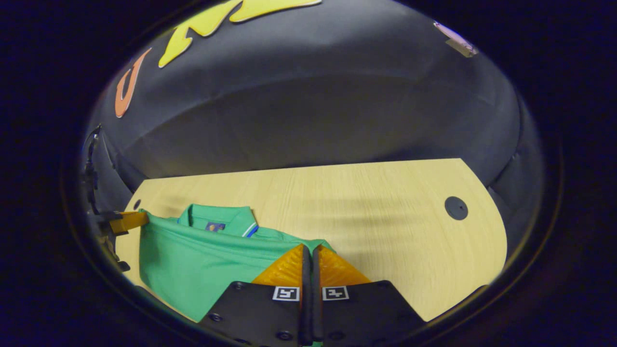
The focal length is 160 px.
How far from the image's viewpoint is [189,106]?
19.1cm

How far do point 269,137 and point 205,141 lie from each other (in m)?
0.145

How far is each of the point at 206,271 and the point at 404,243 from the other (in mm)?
269

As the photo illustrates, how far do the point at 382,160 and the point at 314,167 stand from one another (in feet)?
0.458

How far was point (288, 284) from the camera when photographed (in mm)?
73

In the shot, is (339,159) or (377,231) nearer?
(377,231)

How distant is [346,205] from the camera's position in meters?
0.217

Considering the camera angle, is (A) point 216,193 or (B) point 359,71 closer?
(B) point 359,71

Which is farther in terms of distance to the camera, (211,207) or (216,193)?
(216,193)

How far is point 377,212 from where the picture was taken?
19.8 centimetres

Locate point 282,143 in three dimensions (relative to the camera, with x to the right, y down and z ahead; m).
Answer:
(-0.049, -0.070, 0.264)

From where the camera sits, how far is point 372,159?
28.9cm

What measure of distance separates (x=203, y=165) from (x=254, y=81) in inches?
9.90

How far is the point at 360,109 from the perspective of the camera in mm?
208

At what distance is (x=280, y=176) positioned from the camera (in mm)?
287

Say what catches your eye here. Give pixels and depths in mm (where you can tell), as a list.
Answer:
- collar (220, 220): 213 mm
- table (385, 231): 173 mm
- shirt (192, 269)

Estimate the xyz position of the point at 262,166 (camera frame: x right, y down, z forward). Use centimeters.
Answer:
(-9.9, -2.6, 31.0)

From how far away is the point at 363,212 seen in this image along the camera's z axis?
20.2 centimetres
